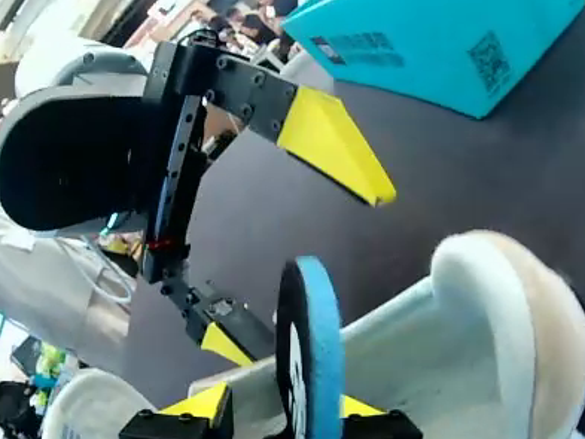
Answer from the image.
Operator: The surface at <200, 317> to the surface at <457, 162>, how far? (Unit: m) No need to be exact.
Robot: Approximately 0.22 m
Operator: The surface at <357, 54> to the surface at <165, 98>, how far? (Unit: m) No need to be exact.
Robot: Approximately 0.30 m
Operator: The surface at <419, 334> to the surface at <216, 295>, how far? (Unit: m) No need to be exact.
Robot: Approximately 0.10 m
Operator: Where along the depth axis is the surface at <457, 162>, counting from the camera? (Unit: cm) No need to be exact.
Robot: Approximately 23 cm
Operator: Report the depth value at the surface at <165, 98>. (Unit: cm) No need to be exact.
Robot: Approximately 12 cm
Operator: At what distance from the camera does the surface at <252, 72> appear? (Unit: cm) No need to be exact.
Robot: Approximately 10 cm
